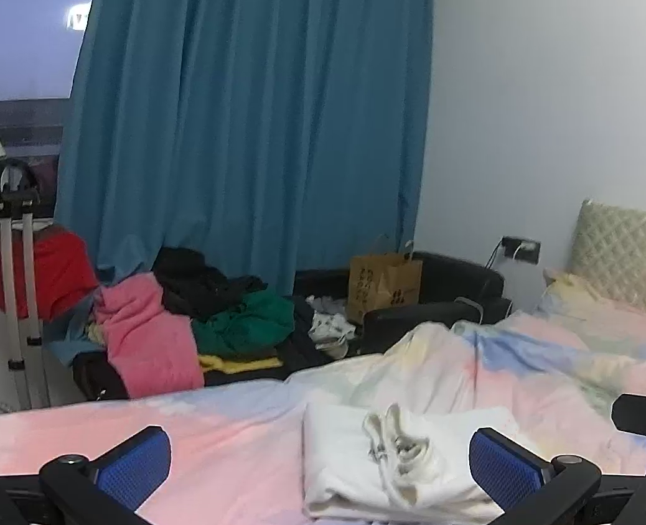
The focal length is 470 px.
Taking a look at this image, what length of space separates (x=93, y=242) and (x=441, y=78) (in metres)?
1.829

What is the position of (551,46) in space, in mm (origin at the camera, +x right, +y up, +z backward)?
(976, 960, -1699)

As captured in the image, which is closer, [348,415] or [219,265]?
[348,415]

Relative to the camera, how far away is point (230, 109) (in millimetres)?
1869

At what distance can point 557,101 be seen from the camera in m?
1.702

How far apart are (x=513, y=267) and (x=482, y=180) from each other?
43.2cm

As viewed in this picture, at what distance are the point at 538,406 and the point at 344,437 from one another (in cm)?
45.4

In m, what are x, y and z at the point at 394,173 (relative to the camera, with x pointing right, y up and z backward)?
(0.361, 0.459, -2.344)

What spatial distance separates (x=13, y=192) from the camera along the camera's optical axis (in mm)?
1055

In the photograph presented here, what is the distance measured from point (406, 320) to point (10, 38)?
206.8 centimetres

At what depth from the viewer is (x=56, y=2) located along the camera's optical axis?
162.6cm

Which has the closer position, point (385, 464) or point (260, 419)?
point (385, 464)

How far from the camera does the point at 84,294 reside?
1.404 metres

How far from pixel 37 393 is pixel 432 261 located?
174.5 centimetres

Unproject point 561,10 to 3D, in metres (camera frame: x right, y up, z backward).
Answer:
(1.023, 1.131, -1.630)

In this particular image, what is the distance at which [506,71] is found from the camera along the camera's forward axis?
191.1 centimetres

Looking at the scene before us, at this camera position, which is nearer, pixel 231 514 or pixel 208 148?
pixel 231 514

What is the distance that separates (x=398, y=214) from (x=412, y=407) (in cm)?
165.8

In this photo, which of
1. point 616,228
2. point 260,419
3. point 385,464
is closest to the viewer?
point 385,464

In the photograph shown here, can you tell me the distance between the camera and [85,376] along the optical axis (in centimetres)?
132.9

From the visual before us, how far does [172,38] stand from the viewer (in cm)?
167.8

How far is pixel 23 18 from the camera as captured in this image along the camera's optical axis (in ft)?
5.164

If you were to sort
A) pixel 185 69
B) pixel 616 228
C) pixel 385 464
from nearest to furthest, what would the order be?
pixel 385 464, pixel 616 228, pixel 185 69
